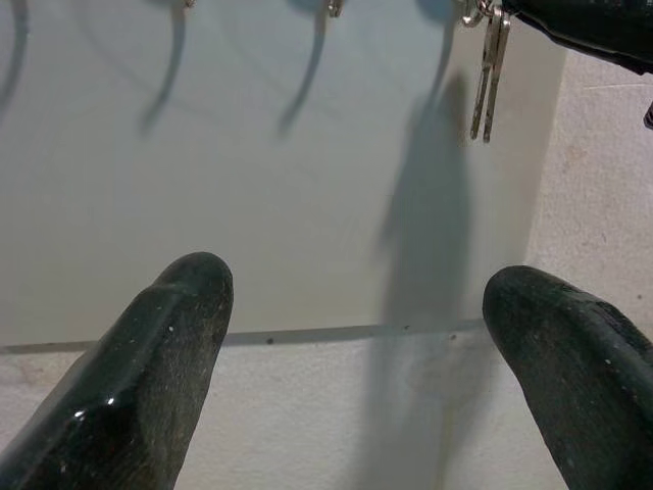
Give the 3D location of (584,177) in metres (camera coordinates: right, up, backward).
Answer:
(0.141, 0.039, -0.226)

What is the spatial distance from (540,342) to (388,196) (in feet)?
0.459

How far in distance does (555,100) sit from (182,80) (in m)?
0.180

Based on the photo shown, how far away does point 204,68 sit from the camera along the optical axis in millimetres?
178

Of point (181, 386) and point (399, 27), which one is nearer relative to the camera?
point (181, 386)

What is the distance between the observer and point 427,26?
0.182 m

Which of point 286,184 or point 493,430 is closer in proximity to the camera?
point 286,184

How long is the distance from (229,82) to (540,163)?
0.163 m

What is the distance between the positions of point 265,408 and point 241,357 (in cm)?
4.2

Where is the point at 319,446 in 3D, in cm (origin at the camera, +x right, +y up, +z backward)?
(-0.6, -13.5, -27.7)

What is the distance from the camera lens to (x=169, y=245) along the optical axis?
206 mm

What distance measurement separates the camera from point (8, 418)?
23.6cm

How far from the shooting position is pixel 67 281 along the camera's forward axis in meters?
0.207

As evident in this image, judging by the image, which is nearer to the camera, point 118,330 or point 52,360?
point 118,330

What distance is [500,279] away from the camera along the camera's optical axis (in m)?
0.095

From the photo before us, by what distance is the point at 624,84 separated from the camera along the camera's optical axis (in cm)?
20.9

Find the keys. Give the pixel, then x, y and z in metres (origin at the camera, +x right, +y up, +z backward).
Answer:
(488, 72), at (0.075, 0.082, -0.194)

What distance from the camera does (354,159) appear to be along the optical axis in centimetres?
20.2
